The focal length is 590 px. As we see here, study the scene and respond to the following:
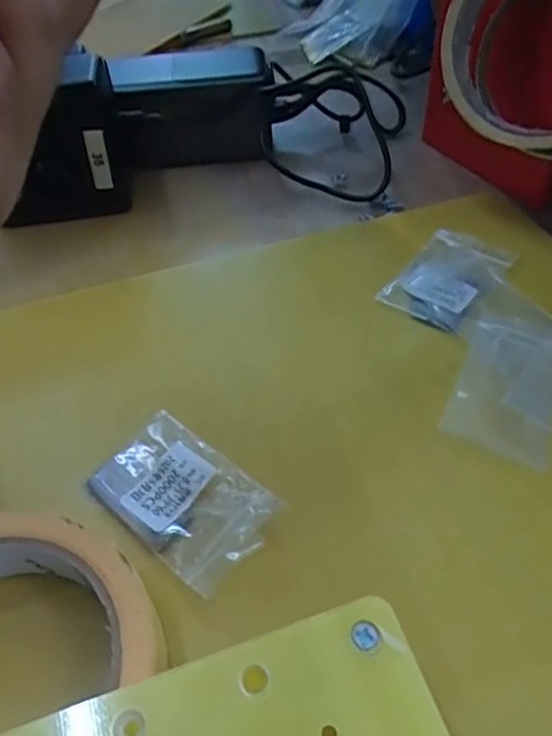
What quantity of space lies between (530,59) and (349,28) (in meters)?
0.257

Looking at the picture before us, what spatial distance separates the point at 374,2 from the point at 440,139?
20.9 cm

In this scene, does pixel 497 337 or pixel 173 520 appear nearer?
pixel 173 520

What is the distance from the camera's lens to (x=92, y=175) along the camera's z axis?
313 mm

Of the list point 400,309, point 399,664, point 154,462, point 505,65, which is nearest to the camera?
point 399,664

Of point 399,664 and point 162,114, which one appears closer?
point 399,664

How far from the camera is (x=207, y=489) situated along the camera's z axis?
0.663ft

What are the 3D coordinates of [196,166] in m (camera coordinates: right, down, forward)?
(-0.050, -0.128, 0.371)

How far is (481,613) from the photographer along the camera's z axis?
0.575 ft

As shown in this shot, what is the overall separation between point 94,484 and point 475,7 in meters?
0.265

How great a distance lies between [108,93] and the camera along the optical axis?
1.093ft

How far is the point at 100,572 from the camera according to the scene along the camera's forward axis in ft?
0.545

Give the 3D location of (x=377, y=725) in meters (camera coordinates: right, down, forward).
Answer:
(0.019, 0.066, 0.108)

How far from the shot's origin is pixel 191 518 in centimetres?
19.8

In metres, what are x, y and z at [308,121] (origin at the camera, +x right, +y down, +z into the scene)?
(0.022, -0.166, 0.393)

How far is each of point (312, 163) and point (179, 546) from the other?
26.2cm

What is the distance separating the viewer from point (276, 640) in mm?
116

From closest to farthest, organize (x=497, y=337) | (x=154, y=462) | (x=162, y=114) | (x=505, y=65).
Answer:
(x=154, y=462) → (x=497, y=337) → (x=505, y=65) → (x=162, y=114)

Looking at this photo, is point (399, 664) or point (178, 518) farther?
point (178, 518)

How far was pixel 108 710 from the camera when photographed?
109mm

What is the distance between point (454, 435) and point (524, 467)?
2.5cm

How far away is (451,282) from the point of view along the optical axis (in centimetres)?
26.6
